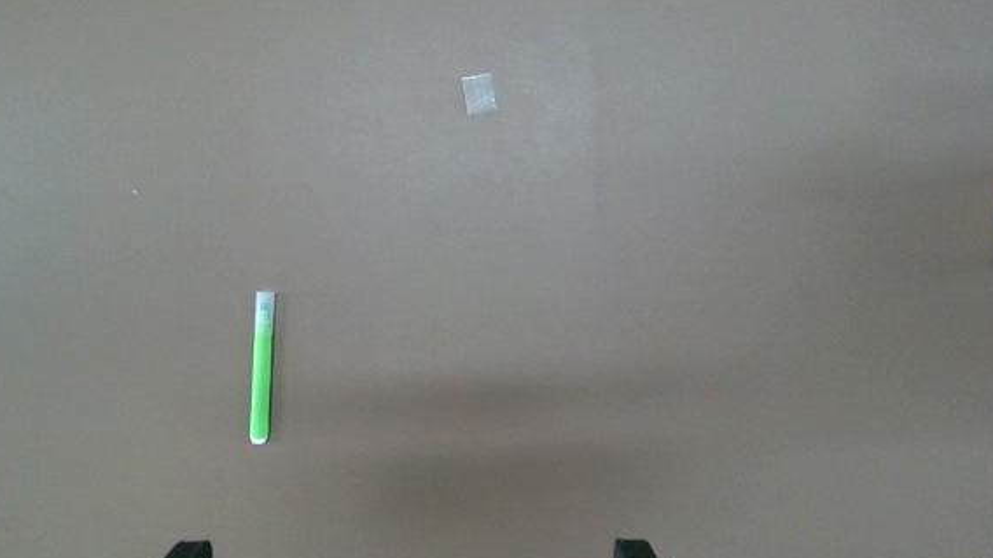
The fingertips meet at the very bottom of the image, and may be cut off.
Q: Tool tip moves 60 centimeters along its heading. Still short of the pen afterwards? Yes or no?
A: no
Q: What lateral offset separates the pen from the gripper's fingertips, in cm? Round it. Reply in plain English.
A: Roughly 16 centimeters left for the pen.
